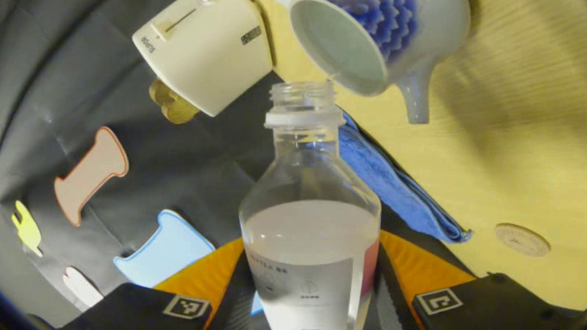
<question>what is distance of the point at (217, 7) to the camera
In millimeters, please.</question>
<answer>about 235 mm</answer>
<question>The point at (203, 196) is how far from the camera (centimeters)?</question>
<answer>about 49.4 cm</answer>
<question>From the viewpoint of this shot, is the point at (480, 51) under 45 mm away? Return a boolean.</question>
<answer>false</answer>
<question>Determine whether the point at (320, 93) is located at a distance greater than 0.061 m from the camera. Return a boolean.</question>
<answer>true</answer>
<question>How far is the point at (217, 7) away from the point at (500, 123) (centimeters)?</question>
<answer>about 31.6 cm</answer>
